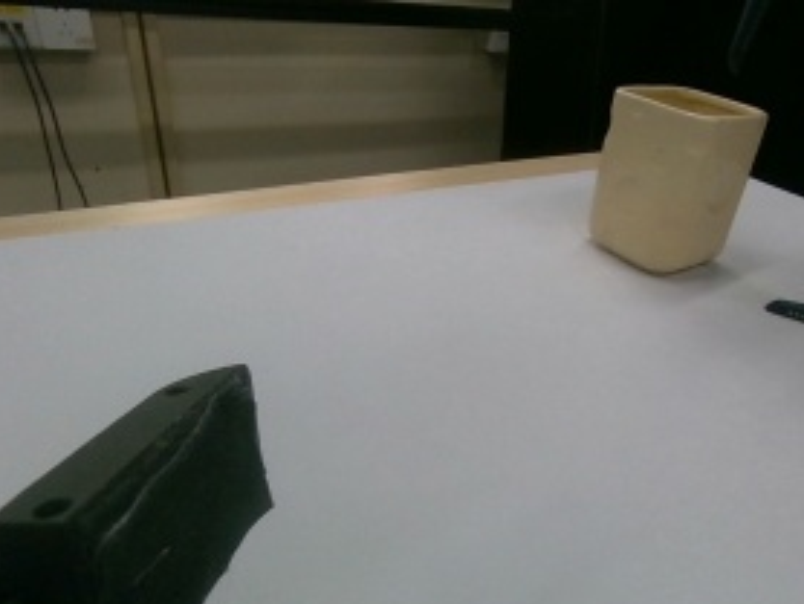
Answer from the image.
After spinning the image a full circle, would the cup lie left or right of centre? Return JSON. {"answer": "right"}
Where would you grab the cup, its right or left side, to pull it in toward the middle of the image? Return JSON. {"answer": "left"}
